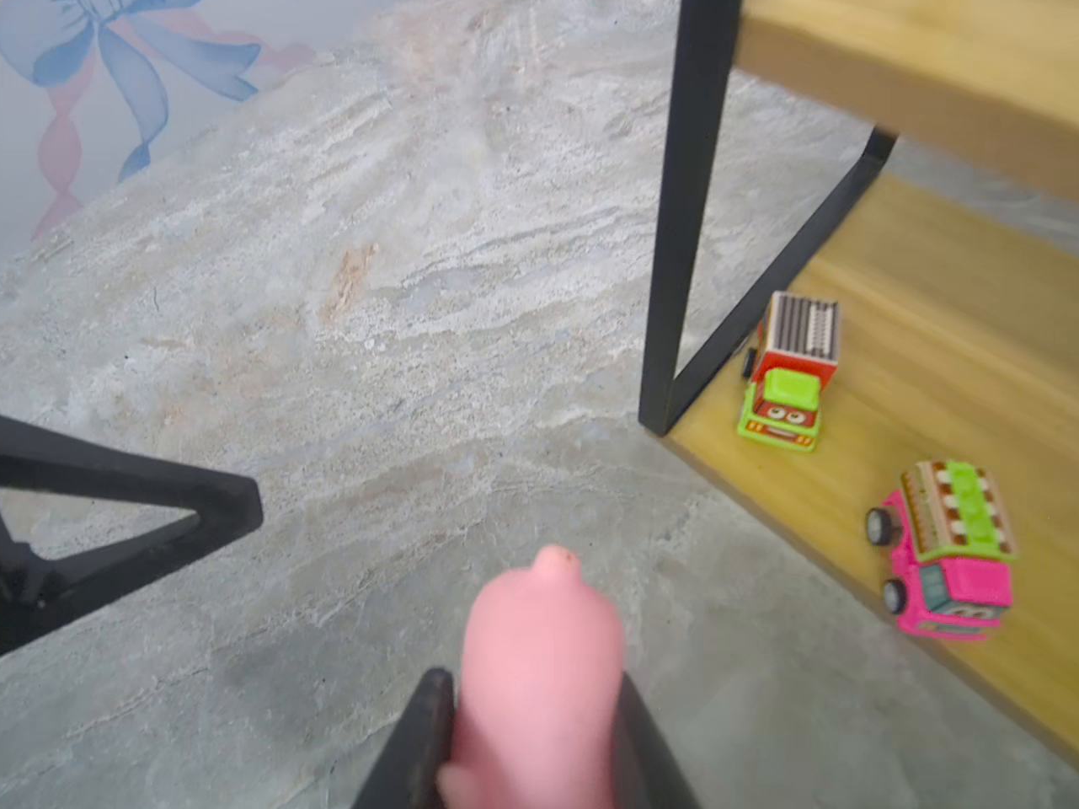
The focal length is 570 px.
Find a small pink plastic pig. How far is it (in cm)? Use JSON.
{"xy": [526, 779], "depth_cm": 7.3}
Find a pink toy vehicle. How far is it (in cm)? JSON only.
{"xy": [942, 530], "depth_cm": 18.2}
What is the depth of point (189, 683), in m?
0.226
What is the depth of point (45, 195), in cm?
41.5
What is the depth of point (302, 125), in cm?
40.6
